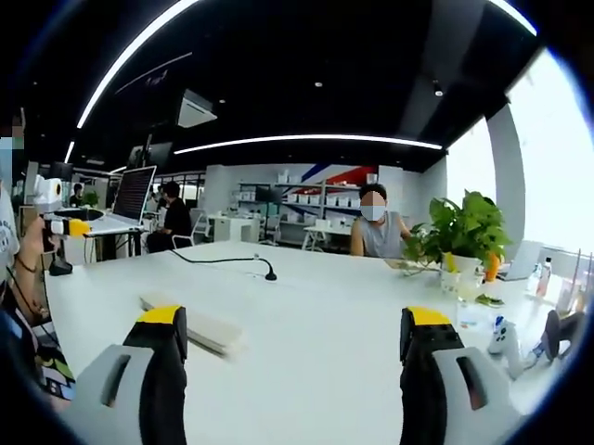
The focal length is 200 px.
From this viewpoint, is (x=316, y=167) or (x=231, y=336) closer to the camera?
(x=231, y=336)

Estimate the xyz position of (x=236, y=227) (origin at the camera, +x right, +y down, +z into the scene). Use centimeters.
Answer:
(-109.6, 10.2, 358.5)

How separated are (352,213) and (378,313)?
15.465ft

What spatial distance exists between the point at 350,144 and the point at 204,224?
154.99 inches

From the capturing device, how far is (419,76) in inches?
60.43

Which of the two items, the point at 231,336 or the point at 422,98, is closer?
the point at 231,336

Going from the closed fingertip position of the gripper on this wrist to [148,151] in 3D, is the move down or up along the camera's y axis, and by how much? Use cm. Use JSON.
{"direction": "up", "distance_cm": 39.7}

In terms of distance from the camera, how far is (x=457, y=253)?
498 mm

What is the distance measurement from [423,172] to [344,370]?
556.4cm

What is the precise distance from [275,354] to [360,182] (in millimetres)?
5223

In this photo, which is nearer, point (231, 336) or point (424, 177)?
point (231, 336)

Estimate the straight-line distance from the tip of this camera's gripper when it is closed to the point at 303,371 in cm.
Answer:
17.6

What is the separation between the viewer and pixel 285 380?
19.4 centimetres

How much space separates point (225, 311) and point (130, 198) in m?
0.683

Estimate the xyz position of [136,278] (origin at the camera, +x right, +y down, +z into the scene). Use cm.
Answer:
(-44.7, 16.1, 40.5)

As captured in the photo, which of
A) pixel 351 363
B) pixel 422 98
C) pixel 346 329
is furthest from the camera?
pixel 422 98

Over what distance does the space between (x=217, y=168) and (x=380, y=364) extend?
6403 mm

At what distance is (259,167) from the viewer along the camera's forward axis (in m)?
5.686

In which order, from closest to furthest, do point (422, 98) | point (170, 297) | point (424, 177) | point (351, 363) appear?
point (351, 363) < point (170, 297) < point (422, 98) < point (424, 177)

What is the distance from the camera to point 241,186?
18.822 ft

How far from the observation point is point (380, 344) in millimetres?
276

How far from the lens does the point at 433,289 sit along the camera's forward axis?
0.526 metres

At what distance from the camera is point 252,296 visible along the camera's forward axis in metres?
0.463

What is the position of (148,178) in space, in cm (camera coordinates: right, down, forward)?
(-58.2, -17.4, 60.6)

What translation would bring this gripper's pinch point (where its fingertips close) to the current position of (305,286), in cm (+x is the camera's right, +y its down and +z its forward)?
(2.4, 14.0, 45.0)

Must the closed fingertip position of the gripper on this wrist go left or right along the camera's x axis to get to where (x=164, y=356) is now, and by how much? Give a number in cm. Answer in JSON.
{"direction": "left", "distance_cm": 6.4}

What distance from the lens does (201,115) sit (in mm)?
2692
